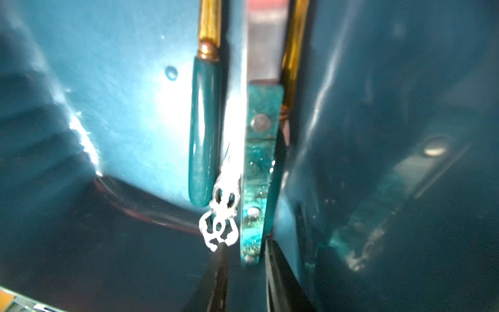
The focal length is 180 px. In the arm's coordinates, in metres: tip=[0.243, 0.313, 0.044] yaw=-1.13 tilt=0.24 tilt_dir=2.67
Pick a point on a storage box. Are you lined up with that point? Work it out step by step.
Storage box: at (121, 108)
Where the gripper would land: (248, 246)
Error right in the picture ≈ -0.072 m
Error up in the picture ≈ 0.061 m
Picture right, in the arm's axes = (cos(yaw), sin(yaw)) = (cos(-1.13), sin(-1.13)) = (0.427, -0.904)
Picture up, in the arm's axes = (-sin(yaw), cos(yaw)) = (0.904, 0.427)
Move = error right · picture right + error up · picture up = -0.072 · (0.427, -0.904) + 0.061 · (0.904, 0.427) = (0.024, 0.091) m
Goal = tip + move = (0.243, 0.313) + (0.024, 0.091) = (0.267, 0.404) m
Distance to move = √(0.024² + 0.091²) = 0.094 m
Lined up (within 0.02 m)? 0.094 ≥ 0.02, so no
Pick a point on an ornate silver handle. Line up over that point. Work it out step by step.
Ornate silver handle: at (218, 224)
Where the gripper would land: (248, 246)
Error right in the picture ≈ -0.021 m
Error up in the picture ≈ 0.000 m
Picture right, in the arm's axes = (cos(yaw), sin(yaw)) = (cos(-1.13), sin(-1.13)) = (0.427, -0.904)
Picture up, in the arm's axes = (-sin(yaw), cos(yaw)) = (0.904, 0.427)
Move = error right · picture right + error up · picture up = -0.021 · (0.427, -0.904) + 0.000 · (0.904, 0.427) = (-0.009, 0.019) m
Goal = tip + move = (0.243, 0.313) + (-0.009, 0.019) = (0.234, 0.332) m
Distance to move = √((-0.009)² + 0.019²) = 0.021 m
Lined up already (within 0.02 m)? 0.021 ≥ 0.02, so no
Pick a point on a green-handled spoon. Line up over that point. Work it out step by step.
Green-handled spoon: at (202, 140)
Where the gripper would land: (248, 246)
Error right in the picture ≈ -0.024 m
Error up in the picture ≈ 0.054 m
Picture right, in the arm's axes = (cos(yaw), sin(yaw)) = (cos(-1.13), sin(-1.13)) = (0.427, -0.904)
Picture up, in the arm's axes = (-sin(yaw), cos(yaw)) = (0.904, 0.427)
Move = error right · picture right + error up · picture up = -0.024 · (0.427, -0.904) + 0.054 · (0.904, 0.427) = (0.039, 0.045) m
Goal = tip + move = (0.243, 0.313) + (0.039, 0.045) = (0.282, 0.358) m
Distance to move = √(0.039² + 0.045²) = 0.060 m
Lined up already (within 0.02 m)? 0.060 ≥ 0.02, so no
